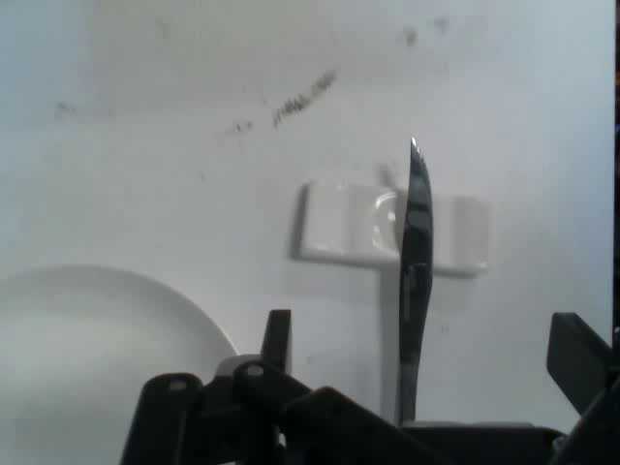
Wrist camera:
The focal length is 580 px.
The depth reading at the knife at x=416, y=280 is 313 millimetres.
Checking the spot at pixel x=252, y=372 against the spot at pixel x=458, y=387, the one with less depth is the spot at pixel x=252, y=372.
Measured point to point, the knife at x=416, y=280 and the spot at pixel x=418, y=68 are 126 millimetres apart.
